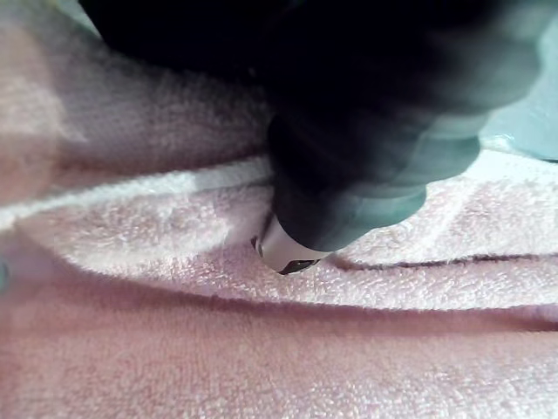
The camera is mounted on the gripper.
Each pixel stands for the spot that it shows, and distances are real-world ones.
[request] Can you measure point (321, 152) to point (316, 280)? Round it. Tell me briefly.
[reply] Around 6 centimetres, point to point.
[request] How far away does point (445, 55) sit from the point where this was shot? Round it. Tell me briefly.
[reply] 4 centimetres, roughly.
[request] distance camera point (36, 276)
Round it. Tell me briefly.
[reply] Depth: 11 centimetres.
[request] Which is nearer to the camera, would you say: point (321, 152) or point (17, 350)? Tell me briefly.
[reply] Looks like point (321, 152).
